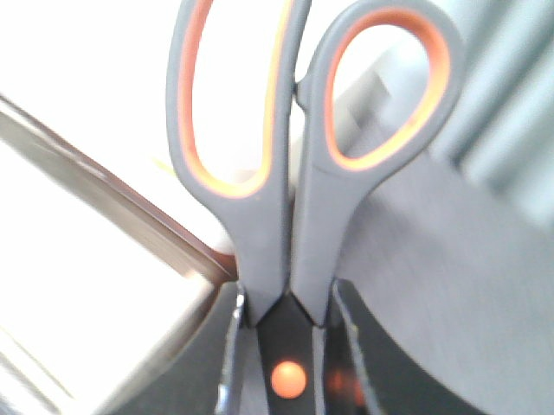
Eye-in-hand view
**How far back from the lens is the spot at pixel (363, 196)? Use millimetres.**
The distance between the lens and the spot at pixel (363, 196) is 116 millimetres.

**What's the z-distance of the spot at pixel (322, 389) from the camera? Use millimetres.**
In camera coordinates, the spot at pixel (322, 389) has a depth of 114 millimetres.

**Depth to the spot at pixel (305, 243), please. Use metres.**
The spot at pixel (305, 243) lies at roughly 0.111 metres from the camera.

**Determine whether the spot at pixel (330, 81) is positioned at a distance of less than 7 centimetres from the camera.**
no

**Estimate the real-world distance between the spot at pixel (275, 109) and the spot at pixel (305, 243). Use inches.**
From the spot at pixel (275, 109) to the spot at pixel (305, 243) it is 1.4 inches.

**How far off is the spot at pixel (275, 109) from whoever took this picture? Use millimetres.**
The spot at pixel (275, 109) sits 108 millimetres from the camera.

